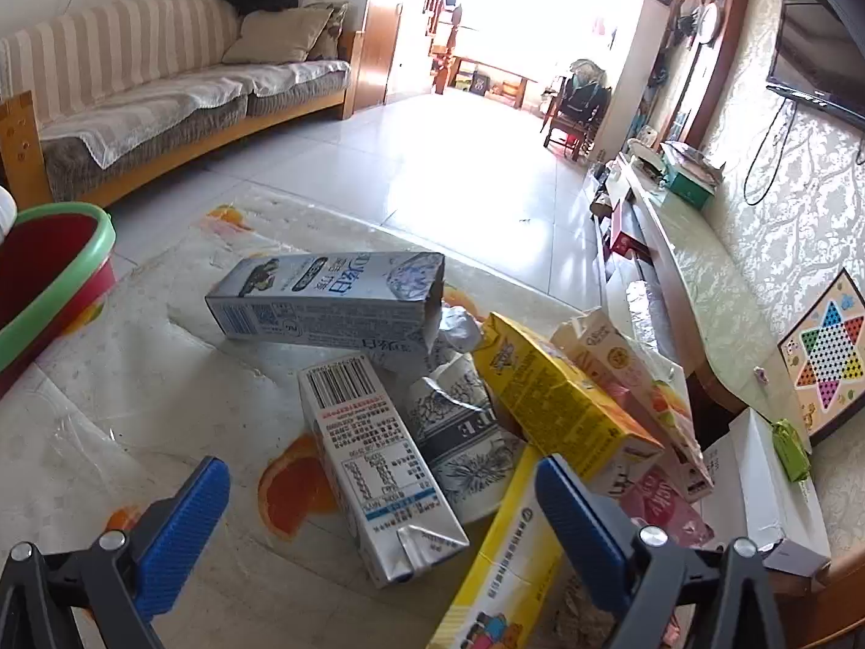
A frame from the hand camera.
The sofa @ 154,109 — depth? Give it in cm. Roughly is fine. About 82 cm from the camera.
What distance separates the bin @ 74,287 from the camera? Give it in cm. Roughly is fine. Somewhere near 21 cm.
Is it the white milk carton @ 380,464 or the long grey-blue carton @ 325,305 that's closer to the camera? The white milk carton is closest.
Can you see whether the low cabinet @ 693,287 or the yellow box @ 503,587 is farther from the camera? The farther one is the low cabinet.
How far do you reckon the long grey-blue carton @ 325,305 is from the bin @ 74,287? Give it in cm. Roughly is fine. I'd say 21 cm.
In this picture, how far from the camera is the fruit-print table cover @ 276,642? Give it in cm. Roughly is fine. It's roughly 13 cm from the lens.
